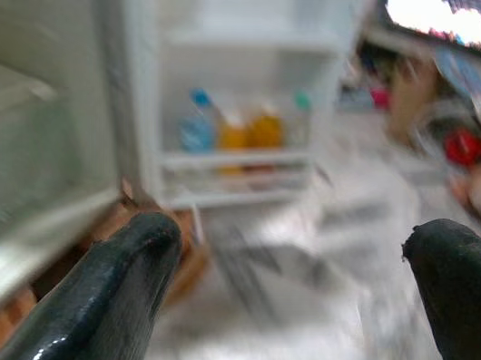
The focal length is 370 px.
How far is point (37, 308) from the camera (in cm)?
6.2
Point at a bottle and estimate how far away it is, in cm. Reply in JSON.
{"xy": [198, 127], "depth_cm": 74.6}
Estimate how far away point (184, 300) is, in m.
0.94
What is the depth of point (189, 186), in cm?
80.1
